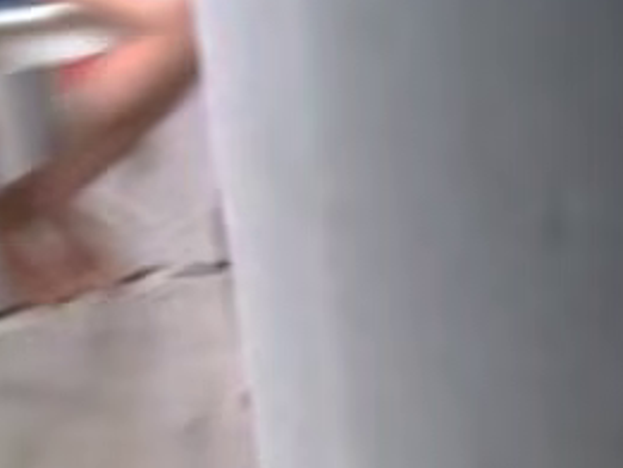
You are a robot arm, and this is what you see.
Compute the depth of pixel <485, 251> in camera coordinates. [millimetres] 45
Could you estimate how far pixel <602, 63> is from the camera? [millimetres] 41
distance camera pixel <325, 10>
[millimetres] 47
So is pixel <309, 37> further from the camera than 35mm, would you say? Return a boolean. true
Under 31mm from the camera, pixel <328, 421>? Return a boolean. false
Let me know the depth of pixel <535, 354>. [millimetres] 46
